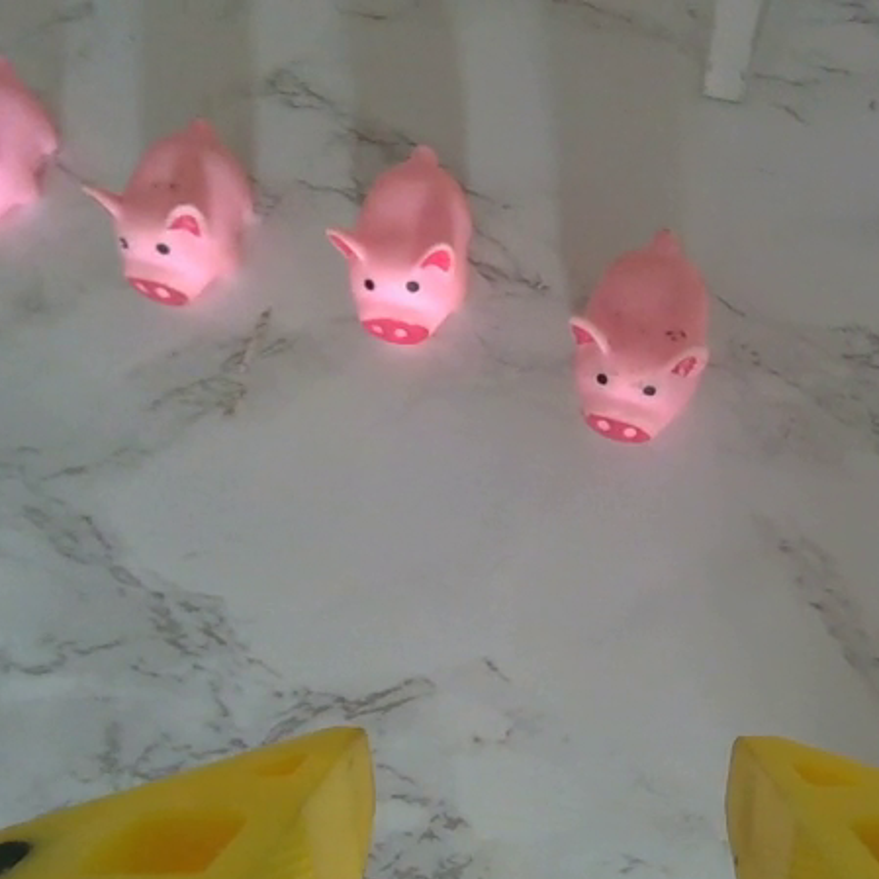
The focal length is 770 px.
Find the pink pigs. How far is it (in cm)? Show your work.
Location: (643, 353)
Edges: (640, 249), (640, 441)
Span in pixels = 441 − 249 = 192 px
Real span ≈ 4.7 cm
Distance from the camera = focal length × real span / span in pixels = 770 × 4.7 / 192 = 18.8 cm
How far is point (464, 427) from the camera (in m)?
0.201
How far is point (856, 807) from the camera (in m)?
0.070
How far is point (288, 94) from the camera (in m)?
0.246
